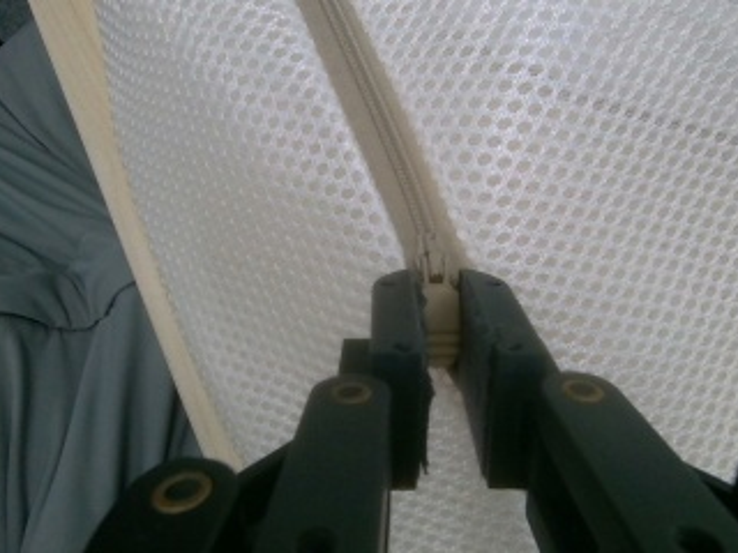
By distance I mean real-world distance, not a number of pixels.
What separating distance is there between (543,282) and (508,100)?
0.04 metres

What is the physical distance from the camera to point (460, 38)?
0.381 ft

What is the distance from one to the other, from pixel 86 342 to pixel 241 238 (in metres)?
0.15

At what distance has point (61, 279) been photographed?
0.774 feet

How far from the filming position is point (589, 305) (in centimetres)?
11.3

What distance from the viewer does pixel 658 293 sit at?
0.377 feet

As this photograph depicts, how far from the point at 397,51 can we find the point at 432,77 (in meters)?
0.01

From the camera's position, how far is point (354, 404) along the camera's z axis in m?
0.07

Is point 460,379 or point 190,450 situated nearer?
point 460,379

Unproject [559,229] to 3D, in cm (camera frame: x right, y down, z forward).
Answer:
(4.2, -1.1, 11.0)

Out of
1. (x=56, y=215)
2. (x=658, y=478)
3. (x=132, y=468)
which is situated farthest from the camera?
(x=56, y=215)

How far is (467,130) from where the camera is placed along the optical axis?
0.11m

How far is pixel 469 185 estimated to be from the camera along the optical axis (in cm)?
10.7

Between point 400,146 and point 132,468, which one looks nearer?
point 400,146

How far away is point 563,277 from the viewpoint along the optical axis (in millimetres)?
111

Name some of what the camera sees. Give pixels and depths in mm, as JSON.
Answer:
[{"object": "zipper track", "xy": [367, 109], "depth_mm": 110}]

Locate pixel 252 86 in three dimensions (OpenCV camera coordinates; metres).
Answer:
(-0.026, -0.043, 0.115)

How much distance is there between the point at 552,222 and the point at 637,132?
1.13 inches
